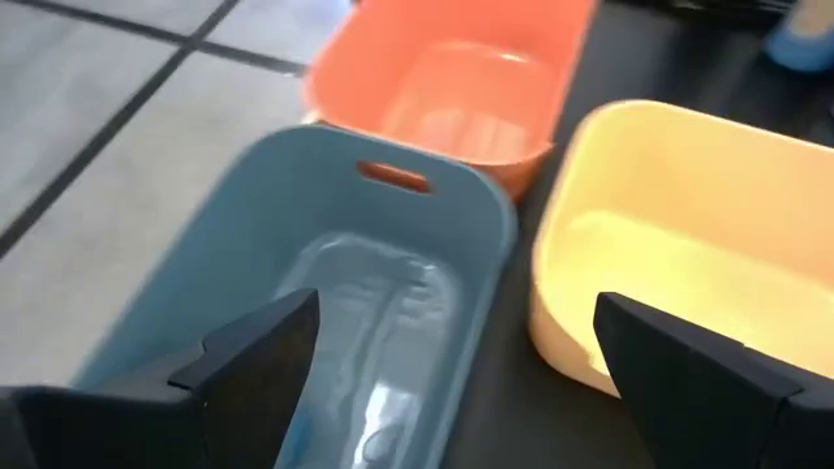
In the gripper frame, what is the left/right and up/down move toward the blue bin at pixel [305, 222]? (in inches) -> Left by 4.3 in, then down by 2.1 in.
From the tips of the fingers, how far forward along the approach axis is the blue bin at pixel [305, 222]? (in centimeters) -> Around 24.1 cm.
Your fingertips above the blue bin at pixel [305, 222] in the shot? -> No.
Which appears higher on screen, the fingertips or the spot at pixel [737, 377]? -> The fingertips.
